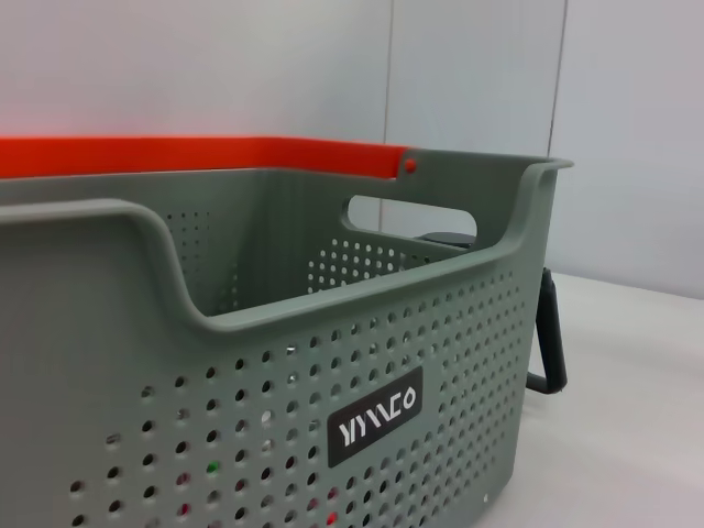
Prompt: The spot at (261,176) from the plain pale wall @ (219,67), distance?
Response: 8.3 cm

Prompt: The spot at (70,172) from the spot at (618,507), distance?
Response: 37.9 cm

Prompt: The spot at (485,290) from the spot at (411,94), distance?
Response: 40.5 cm

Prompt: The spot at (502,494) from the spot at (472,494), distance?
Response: 6.3 cm

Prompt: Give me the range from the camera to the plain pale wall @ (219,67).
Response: 49.0 cm

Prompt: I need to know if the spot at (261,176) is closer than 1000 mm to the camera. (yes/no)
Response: Yes

